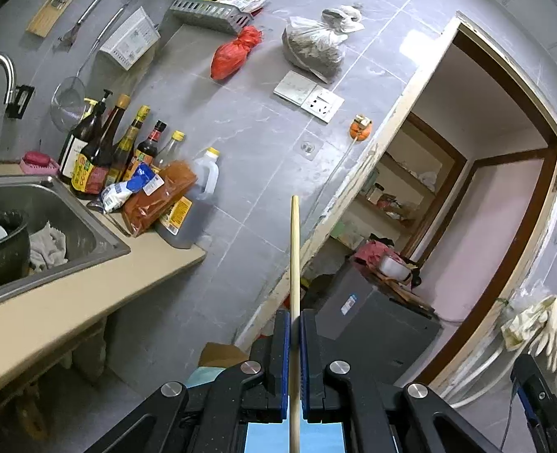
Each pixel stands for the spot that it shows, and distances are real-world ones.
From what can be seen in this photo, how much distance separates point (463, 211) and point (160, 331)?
1.90m

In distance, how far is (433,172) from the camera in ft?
5.86

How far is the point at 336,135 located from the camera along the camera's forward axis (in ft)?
2.02

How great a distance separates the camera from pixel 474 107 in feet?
4.39

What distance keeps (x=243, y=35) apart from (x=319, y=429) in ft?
2.87

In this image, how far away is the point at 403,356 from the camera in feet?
3.37

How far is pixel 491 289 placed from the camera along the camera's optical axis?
0.69 meters

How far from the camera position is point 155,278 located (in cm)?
43.4

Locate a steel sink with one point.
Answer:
[83, 225]

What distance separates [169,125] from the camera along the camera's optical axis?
0.66m

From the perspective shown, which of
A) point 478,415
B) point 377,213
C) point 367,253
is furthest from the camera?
point 377,213

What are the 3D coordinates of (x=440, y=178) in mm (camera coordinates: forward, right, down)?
(1774, 1320, -431)

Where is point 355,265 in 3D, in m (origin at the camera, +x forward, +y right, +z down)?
(1.353, 0.426, 0.212)

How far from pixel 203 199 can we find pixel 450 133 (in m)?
2.01

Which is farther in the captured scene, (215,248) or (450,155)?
(450,155)

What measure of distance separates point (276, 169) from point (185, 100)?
347 millimetres

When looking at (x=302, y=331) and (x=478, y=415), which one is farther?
(x=478, y=415)

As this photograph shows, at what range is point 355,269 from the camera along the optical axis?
1258 mm
